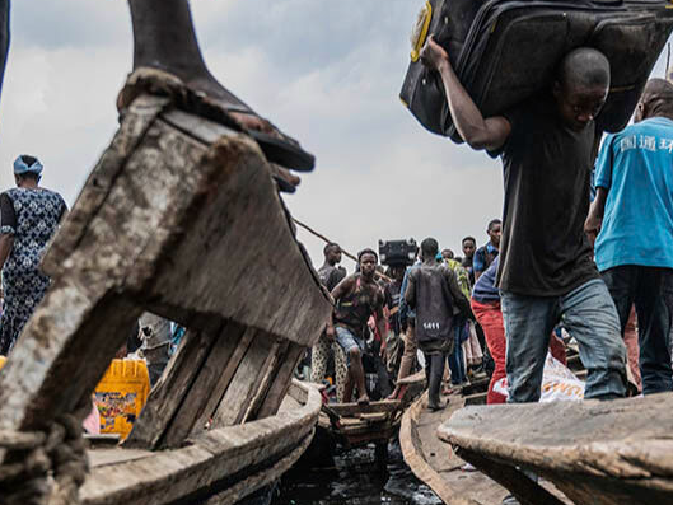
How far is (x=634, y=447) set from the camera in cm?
104

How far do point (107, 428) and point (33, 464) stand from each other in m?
2.64

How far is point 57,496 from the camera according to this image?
936mm

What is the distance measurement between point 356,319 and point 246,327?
7765mm

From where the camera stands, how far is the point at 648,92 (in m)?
3.74

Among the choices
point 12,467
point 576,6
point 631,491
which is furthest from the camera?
point 576,6

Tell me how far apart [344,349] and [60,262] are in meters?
8.15

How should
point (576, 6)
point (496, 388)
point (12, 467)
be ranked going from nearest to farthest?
point (12, 467) → point (576, 6) → point (496, 388)

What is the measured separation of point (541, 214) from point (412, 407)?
10.9 ft

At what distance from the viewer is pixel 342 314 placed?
9375 millimetres

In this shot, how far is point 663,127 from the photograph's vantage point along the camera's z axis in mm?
3456

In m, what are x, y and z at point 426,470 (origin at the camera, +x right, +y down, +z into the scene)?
(0.47, 1.12, 3.66)

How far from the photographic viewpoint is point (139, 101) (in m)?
0.93

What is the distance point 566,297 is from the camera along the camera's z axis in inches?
121

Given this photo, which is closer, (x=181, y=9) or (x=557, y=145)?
(x=181, y=9)

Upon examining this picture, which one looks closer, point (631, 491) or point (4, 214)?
point (631, 491)

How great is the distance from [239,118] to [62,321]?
0.37m

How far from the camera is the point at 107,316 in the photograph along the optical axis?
93 centimetres

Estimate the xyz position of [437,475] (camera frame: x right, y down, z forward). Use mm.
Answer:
(501, 1106, 3533)

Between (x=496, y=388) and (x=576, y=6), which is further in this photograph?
(x=496, y=388)

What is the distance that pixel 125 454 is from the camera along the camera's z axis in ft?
4.84

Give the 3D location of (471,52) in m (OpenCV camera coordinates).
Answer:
(0.51, -0.75, 2.75)

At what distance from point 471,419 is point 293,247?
1066mm
